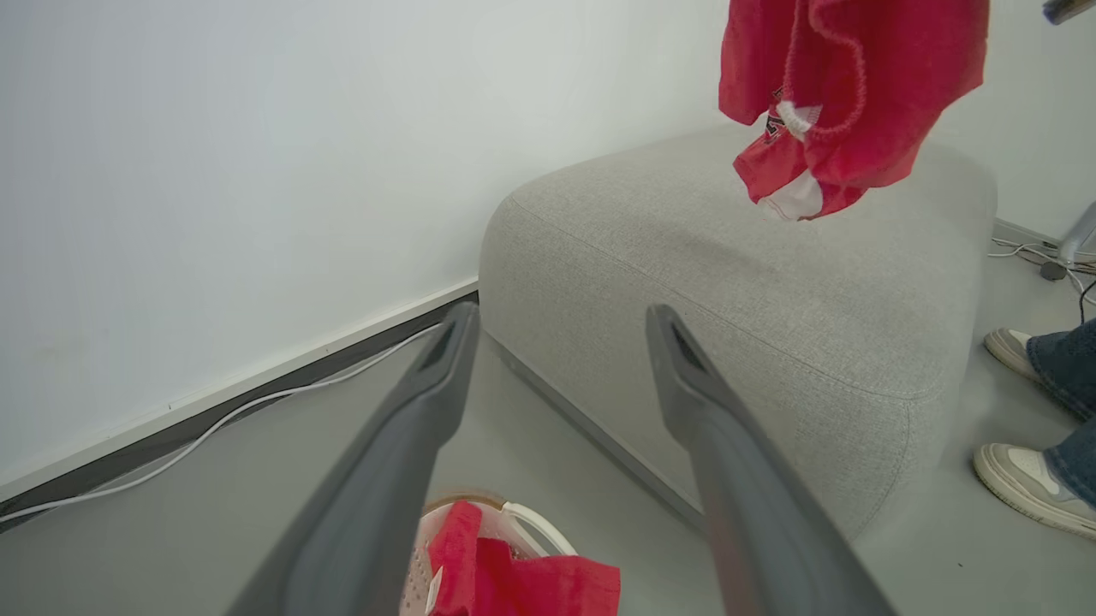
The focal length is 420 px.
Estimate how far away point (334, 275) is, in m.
0.578
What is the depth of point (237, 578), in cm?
40.9
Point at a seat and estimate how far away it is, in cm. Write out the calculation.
Location: (685, 257)
Endpoints: (481, 260), (967, 357)
Size in the image = sqrt((967 - 481)**2 + (357 - 260)**2) = 496 px
Real size ~ 51.4 cm
Depth = focal length * real size / size in the image = 420 * 51.4 / 496 = 43.5 cm
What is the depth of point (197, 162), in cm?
40.7
